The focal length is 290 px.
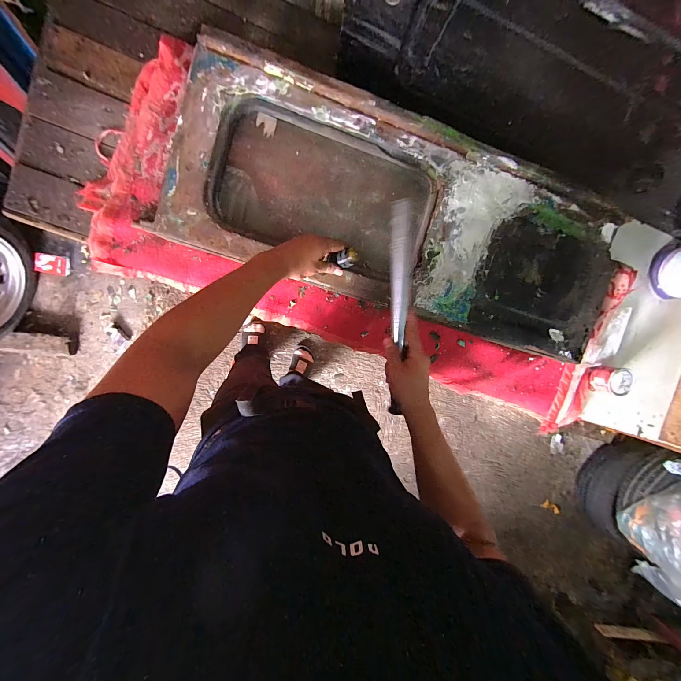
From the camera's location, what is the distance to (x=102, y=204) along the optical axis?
595 millimetres

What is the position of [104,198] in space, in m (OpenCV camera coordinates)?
(-0.483, -0.290, 0.597)

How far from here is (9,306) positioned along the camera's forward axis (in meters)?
1.18

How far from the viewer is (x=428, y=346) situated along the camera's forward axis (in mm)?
721

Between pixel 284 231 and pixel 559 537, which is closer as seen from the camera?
pixel 284 231

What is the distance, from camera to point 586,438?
157.8 centimetres

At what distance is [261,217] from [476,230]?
1.533 feet

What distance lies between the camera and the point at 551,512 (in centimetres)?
159.2

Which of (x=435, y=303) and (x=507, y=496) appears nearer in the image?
(x=435, y=303)

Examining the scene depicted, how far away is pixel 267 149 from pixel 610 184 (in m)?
0.74

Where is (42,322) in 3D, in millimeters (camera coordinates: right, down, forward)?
(-1326, -79, 1298)

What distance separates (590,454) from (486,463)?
59.1 cm

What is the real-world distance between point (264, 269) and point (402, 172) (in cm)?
39.6

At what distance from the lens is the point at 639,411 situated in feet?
2.70

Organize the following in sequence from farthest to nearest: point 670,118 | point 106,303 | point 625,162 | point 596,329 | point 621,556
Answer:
point 621,556 > point 106,303 > point 596,329 > point 625,162 > point 670,118

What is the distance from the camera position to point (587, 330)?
690 millimetres

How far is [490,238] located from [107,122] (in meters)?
0.85

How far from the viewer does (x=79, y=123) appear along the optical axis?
602 mm

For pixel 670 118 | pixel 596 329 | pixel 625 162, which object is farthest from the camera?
pixel 596 329

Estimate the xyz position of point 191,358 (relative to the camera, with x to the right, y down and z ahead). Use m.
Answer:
(-0.170, 0.021, 0.335)

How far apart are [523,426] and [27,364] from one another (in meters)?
2.37

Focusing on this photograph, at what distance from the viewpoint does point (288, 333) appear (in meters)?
1.33
